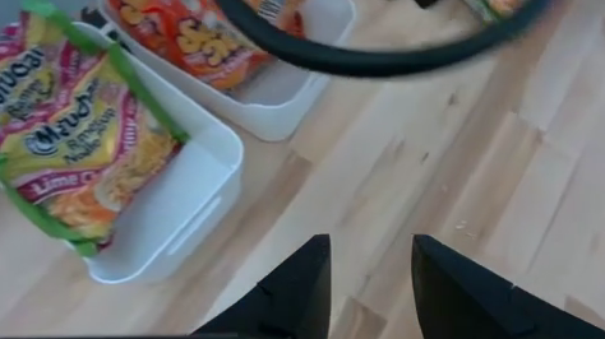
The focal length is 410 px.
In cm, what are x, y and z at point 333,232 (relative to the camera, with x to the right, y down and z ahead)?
(3.0, 5.9, 38.1)

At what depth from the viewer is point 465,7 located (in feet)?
1.615

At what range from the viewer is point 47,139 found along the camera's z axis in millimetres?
300

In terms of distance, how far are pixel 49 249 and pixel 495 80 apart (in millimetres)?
476

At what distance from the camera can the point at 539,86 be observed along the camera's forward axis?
1.486ft

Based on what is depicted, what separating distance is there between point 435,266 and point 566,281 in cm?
37.1

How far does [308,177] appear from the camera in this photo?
0.402 metres

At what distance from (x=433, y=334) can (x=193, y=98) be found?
365mm

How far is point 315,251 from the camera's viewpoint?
0.093m

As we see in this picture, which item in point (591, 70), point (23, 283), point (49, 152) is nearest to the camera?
point (49, 152)

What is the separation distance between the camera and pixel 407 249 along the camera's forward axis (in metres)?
0.377

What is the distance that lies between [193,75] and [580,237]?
40.0 centimetres

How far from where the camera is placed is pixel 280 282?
3.03 inches

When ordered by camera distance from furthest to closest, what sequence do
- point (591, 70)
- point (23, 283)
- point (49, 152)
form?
point (591, 70), point (23, 283), point (49, 152)

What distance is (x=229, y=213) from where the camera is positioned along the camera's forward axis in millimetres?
385

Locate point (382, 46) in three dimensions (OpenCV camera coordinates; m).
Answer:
(0.091, -0.139, 0.467)

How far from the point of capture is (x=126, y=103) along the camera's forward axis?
1.150 ft

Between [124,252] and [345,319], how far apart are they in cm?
19.9

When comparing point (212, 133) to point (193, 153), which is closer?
point (212, 133)

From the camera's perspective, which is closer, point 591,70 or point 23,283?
point 23,283

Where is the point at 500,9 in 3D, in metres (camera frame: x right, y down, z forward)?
(0.223, -0.180, 0.451)

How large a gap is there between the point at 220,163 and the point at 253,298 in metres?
0.334
